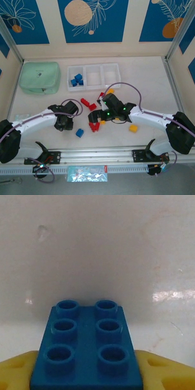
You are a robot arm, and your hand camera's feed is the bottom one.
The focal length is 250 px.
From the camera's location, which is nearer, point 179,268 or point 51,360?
point 51,360

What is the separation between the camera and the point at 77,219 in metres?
0.099

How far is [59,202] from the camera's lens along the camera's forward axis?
9.6cm

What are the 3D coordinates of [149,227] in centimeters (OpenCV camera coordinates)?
(2.1, -2.6, 10.1)

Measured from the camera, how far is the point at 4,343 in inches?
4.84

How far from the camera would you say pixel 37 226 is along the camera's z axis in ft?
0.328

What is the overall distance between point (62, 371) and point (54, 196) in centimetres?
6.4

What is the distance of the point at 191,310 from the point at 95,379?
6.3 cm

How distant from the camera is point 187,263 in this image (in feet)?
0.353

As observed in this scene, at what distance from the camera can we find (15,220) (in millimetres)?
99

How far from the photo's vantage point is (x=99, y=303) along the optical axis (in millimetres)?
109

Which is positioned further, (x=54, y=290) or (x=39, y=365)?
(x=54, y=290)

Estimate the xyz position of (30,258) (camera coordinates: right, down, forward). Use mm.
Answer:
(-28, -15, 105)

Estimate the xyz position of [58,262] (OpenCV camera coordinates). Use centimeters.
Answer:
(-1.7, -1.3, 10.6)

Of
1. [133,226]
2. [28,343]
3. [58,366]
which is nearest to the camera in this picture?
[58,366]

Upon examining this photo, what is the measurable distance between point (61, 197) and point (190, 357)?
0.311 feet

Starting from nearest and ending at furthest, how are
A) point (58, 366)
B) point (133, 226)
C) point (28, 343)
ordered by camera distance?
1. point (58, 366)
2. point (133, 226)
3. point (28, 343)

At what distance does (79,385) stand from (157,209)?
0.070 m

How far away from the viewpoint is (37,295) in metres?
0.113

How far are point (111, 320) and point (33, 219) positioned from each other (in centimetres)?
5.0

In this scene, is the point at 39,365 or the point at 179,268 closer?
the point at 39,365

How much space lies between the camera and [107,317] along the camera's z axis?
0.102 metres

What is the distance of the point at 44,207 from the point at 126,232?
0.034 meters
